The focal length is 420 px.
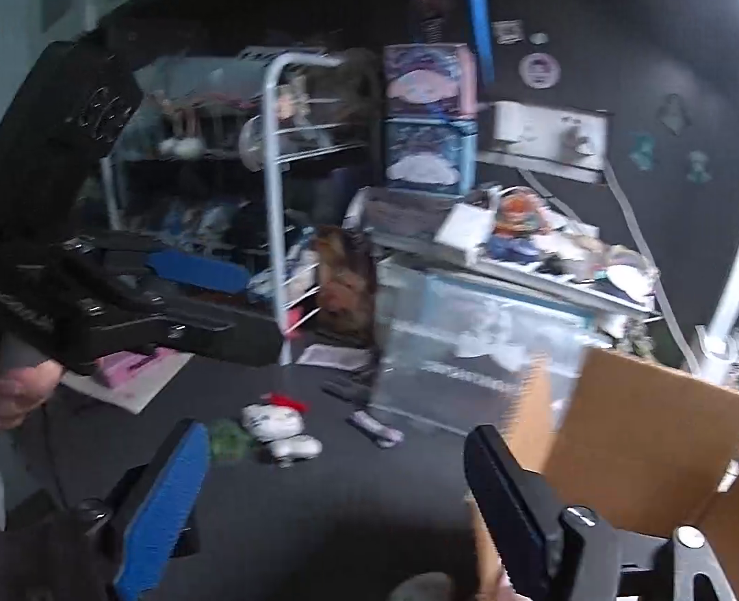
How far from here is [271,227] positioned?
0.443m

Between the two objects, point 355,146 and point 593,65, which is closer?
point 593,65

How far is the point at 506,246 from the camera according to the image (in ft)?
1.432

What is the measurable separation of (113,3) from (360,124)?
1.552 ft

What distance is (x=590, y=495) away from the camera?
268 mm

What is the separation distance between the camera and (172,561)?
266mm

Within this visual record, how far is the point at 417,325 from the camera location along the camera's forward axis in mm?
438

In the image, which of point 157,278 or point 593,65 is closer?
point 157,278

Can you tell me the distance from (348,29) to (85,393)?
643 millimetres

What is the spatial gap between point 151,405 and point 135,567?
0.435 metres

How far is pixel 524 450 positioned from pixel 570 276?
0.869ft

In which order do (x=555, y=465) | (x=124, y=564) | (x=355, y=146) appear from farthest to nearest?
(x=355, y=146), (x=555, y=465), (x=124, y=564)

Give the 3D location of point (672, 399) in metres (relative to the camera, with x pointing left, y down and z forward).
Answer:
(-0.209, 0.063, 0.226)

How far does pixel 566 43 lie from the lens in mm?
435

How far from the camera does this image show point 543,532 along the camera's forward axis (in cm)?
7.1

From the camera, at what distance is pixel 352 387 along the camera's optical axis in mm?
482

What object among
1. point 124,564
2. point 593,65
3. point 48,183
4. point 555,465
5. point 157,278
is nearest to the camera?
point 124,564

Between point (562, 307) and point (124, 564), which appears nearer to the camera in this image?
point (124, 564)

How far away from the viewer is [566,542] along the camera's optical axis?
0.227 feet

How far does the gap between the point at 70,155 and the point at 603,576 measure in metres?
0.215

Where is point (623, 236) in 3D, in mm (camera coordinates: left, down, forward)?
(-350, -90, 499)

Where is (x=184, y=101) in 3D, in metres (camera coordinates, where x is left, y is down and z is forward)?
(0.217, -0.244, 0.432)

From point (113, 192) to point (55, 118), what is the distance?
0.562m
